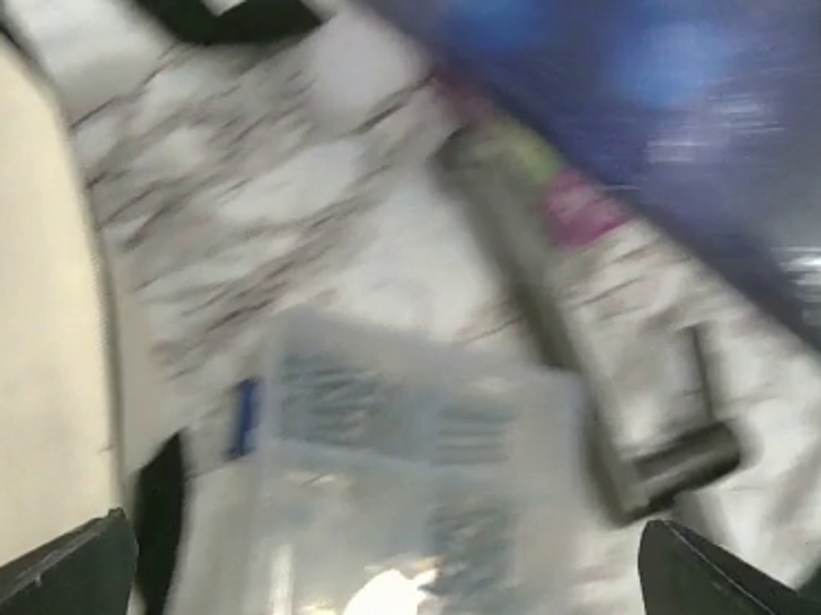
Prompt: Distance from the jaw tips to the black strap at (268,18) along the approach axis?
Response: About 29.0 centimetres along the axis.

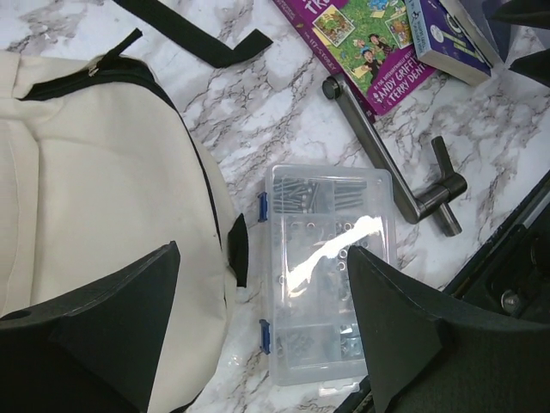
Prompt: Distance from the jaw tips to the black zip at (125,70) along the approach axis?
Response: About 15.8 centimetres along the axis.

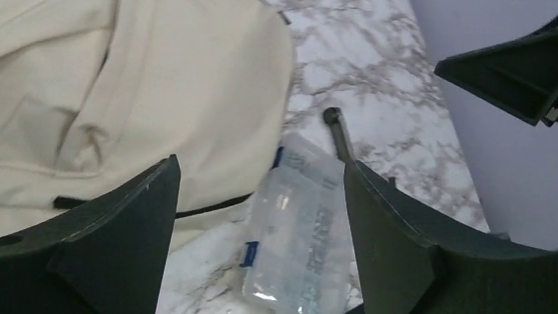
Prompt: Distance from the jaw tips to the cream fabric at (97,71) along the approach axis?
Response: About 14.7 centimetres along the axis.

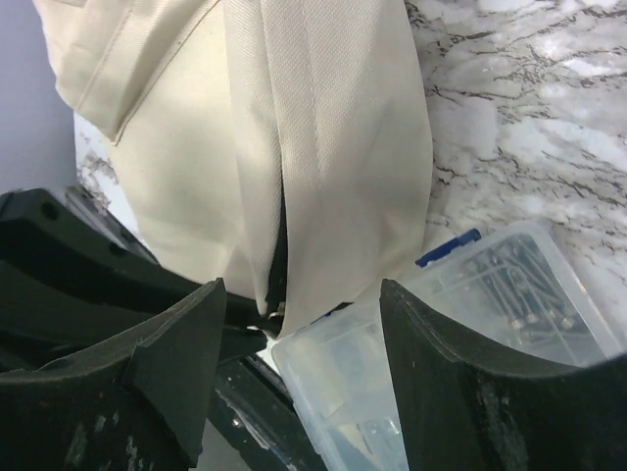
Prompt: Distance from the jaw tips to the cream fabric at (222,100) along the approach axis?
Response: About 11.5 centimetres along the axis.

